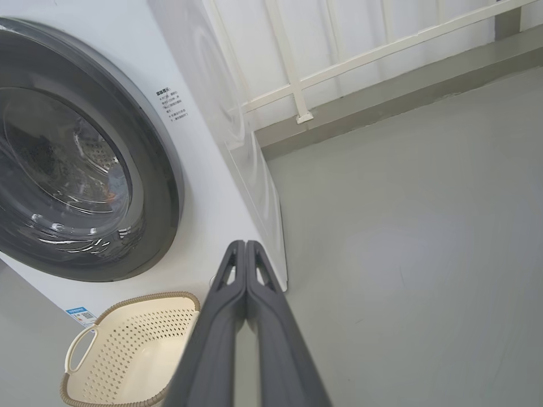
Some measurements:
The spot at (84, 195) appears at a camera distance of 55.7cm.
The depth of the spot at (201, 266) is 56.8cm.
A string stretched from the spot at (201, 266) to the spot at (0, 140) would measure 44.3cm.
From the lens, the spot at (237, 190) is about 46.9cm away.
